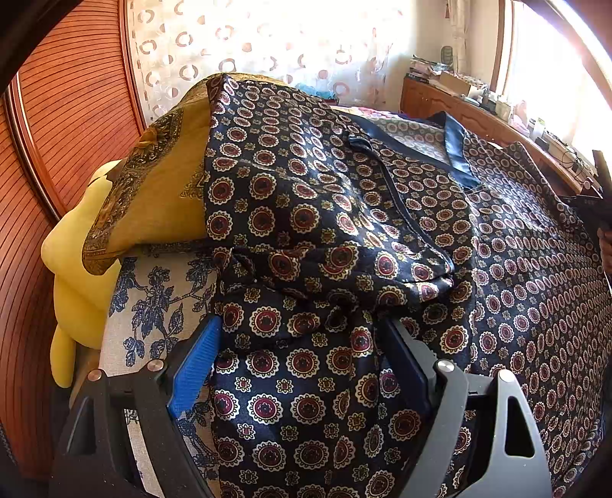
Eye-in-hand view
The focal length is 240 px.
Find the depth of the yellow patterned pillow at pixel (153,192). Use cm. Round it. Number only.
15
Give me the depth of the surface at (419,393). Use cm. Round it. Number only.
6
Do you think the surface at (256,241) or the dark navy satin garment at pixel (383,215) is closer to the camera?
surface at (256,241)
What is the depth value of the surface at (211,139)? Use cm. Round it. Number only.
14
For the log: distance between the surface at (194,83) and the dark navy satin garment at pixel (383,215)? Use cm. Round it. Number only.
202
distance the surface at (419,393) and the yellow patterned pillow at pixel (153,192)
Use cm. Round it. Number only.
19
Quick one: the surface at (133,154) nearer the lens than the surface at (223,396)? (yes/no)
no
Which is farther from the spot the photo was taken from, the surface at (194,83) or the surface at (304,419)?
surface at (194,83)
